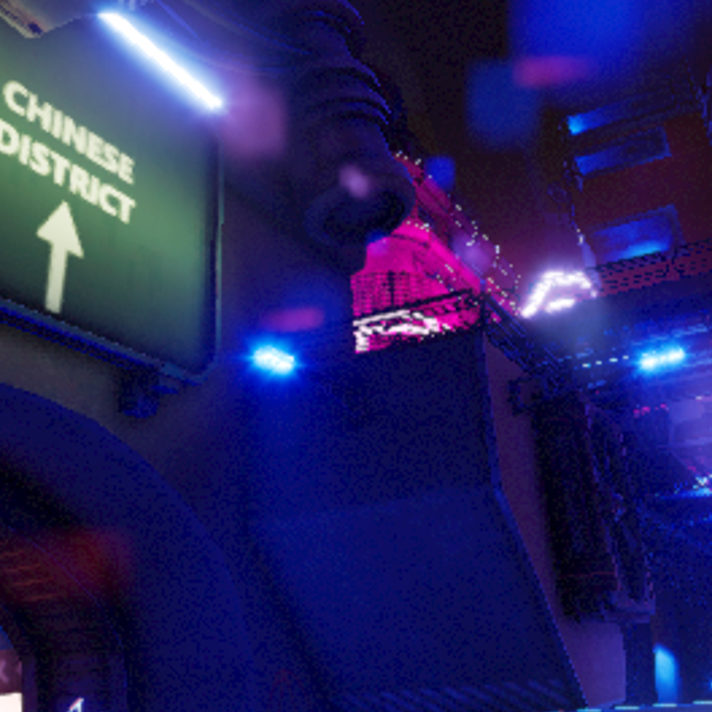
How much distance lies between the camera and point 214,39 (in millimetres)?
18835

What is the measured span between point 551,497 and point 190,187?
909 centimetres

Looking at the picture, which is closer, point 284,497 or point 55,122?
point 55,122

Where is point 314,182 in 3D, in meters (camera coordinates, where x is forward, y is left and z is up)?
(18.26, 0.87, 3.83)

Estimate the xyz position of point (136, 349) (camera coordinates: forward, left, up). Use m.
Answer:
(14.01, 3.43, 0.22)

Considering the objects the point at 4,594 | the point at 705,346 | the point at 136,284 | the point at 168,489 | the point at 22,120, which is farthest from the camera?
the point at 705,346

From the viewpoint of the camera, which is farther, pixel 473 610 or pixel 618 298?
pixel 618 298

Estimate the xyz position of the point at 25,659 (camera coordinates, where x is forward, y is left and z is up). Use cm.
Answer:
(1838, 633, -564)

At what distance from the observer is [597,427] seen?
64.6ft

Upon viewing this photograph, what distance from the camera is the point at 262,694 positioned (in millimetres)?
16587

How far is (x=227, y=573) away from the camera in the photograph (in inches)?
641

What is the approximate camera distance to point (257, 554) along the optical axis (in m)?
17.2

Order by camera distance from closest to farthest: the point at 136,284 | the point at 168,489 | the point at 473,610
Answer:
the point at 136,284 → the point at 168,489 → the point at 473,610

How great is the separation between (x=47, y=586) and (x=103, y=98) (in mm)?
9211

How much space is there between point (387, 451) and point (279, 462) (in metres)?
2.27

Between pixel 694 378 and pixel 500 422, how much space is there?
663 inches

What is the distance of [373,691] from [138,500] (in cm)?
619

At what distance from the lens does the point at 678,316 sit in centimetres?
2965

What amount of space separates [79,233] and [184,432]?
4.24 m

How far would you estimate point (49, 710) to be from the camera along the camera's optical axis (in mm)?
18331

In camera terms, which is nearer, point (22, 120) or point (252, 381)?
point (22, 120)

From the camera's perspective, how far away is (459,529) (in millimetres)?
15557

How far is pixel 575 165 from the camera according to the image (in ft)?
246
